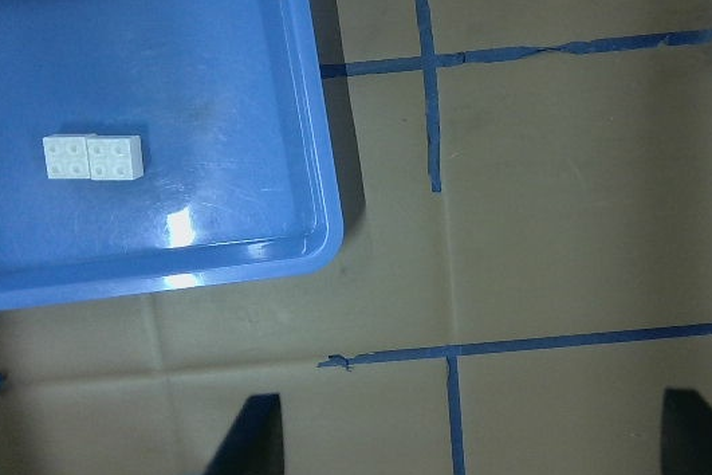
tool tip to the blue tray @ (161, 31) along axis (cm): 32
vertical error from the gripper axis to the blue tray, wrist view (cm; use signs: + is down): -14
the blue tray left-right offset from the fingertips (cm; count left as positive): 21
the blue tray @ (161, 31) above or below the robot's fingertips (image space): above
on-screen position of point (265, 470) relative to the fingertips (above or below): below
